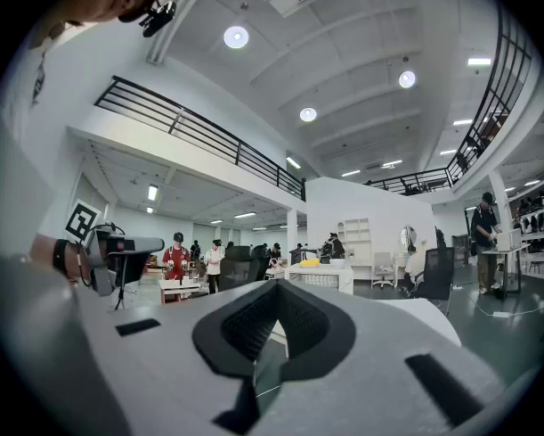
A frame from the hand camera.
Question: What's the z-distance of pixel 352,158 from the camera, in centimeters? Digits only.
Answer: 625.9

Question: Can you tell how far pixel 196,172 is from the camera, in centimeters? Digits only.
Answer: 219.3

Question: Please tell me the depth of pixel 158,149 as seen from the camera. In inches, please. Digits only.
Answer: 63.5

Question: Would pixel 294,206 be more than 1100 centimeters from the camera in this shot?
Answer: Nope.

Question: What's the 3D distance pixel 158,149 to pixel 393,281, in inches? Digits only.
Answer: 227.0

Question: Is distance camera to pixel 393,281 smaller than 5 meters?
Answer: Yep.

